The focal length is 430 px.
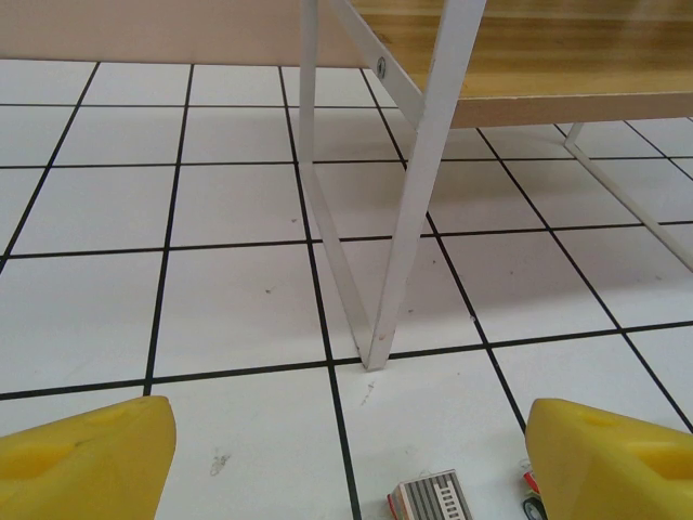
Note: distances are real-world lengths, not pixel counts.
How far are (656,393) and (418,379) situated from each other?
0.147 metres

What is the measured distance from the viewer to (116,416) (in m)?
0.080

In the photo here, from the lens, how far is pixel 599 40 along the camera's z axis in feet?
0.637

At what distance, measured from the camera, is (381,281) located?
296mm

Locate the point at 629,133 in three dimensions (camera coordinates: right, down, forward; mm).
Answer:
(328, -148, 487)

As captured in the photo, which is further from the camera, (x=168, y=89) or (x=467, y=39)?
(x=168, y=89)

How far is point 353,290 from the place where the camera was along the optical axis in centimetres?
28.7

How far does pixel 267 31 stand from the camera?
0.484 m

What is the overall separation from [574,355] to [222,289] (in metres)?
0.229

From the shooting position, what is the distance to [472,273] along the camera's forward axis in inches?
12.22

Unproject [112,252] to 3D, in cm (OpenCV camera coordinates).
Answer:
(-15.7, -0.6, 28.8)

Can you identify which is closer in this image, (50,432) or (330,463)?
(50,432)

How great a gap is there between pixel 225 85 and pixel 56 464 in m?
0.466

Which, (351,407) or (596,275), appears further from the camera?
(596,275)

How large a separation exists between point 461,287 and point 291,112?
260 millimetres

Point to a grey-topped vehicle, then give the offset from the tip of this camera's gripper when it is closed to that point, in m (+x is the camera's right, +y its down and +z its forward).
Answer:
[431, 498], offset (0.034, 0.061, 0.077)

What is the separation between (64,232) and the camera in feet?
0.971

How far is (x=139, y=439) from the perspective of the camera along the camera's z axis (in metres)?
0.080
